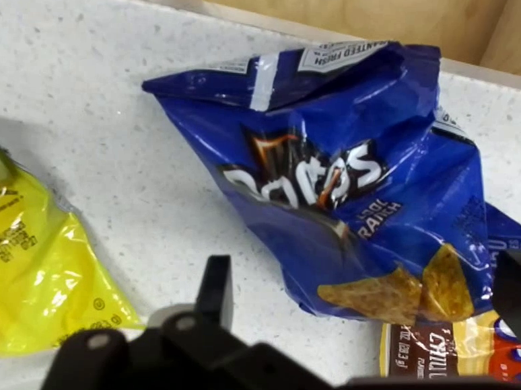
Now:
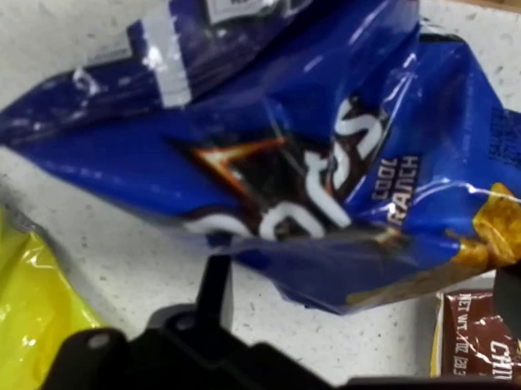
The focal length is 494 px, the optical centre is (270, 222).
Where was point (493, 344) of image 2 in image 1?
[432, 335]
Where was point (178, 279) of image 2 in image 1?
[180, 260]
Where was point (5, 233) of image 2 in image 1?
[50, 212]
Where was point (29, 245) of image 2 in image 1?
[67, 222]
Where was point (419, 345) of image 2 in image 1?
[375, 333]
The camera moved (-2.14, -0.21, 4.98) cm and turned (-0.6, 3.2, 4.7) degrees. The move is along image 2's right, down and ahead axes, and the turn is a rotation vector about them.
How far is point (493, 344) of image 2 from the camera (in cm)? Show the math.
Match in image 1: (432, 335)
Lens distortion: small
Without the rotation = (432, 335) rotated by (0.6, -3.2, -4.7) degrees = (410, 315)
Shift in x = 410 - 493 = -83 px
Pixels from centre = 410 - 270 = 140 px
Depth = (focal length * move right - pixels from centre * move ahead) / shift = (494 * (-2.14) - 140 * 4.98) / (-83) = (-1057.16 - 697.2) / (-83) = -1754.36 / (-83) = 21.1 cm
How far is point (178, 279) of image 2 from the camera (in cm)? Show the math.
Match in image 1: (180, 260)
Lens distortion: small
Without the rotation = (180, 260) rotated by (0.6, -3.2, -4.7) degrees = (155, 264)
Shift in x = 155 - 178 = -23 px
Pixels from centre = 155 - 270 = -115 px
Depth = (focal length * move right - pixels from centre * move ahead) / shift = (494 * (-2.14) - (-115) * 4.98) / (-23) = (-1057.16 - (-572.7)) / (-23) = -484.46 / (-23) = 21.1 cm
